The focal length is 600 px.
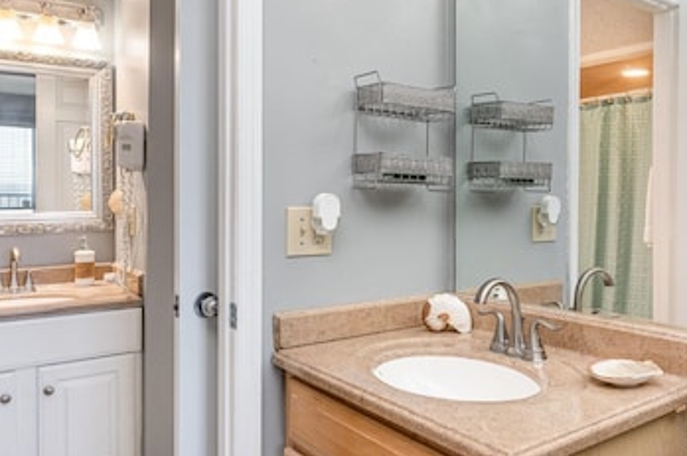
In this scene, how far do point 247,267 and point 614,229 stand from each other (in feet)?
2.83

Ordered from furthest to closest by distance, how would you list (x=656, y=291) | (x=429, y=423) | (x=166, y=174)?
1. (x=166, y=174)
2. (x=656, y=291)
3. (x=429, y=423)

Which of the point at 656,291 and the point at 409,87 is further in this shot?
the point at 409,87

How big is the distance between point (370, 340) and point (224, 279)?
39 cm

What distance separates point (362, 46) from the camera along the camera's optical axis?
5.14 ft

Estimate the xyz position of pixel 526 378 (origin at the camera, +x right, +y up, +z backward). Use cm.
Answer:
(39, -31, -123)

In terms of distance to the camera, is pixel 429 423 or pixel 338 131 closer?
pixel 429 423

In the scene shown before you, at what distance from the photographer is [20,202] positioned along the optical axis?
289 centimetres

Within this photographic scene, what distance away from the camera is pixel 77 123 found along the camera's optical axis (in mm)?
2981

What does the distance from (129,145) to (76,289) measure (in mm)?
745

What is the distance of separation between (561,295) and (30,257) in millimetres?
2443

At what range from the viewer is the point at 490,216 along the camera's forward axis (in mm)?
1658

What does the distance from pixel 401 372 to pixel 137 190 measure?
176 cm

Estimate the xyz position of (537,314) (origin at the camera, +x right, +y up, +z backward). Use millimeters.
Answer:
(496, -220, -1481)

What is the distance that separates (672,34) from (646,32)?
77 millimetres

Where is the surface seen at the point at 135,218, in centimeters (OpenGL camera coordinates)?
(-90, 5, -275)

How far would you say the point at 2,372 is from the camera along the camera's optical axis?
7.86 feet

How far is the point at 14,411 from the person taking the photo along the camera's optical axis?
2.42m

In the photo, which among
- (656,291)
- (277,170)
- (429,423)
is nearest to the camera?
(429,423)

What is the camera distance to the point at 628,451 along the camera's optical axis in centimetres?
99

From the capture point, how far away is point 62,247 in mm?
2990

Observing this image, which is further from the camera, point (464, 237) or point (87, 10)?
point (87, 10)

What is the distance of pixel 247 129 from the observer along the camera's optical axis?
141 cm
